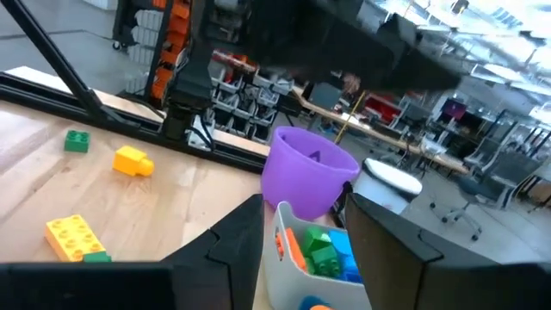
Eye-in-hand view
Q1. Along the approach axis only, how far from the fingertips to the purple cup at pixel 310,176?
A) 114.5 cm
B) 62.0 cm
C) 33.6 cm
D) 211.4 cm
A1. C

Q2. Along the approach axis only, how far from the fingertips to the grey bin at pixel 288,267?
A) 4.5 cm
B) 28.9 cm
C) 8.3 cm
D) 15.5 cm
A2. D

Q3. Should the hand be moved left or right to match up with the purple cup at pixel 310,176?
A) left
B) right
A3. B

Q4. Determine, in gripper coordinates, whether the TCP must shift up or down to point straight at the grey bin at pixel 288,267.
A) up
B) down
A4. B

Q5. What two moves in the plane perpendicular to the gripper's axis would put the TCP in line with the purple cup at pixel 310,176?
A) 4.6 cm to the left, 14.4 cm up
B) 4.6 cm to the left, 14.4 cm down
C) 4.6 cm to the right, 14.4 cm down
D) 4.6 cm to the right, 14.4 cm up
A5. C

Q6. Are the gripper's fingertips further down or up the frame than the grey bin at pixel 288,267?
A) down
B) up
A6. B

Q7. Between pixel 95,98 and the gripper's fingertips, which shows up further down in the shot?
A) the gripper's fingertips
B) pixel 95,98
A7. A

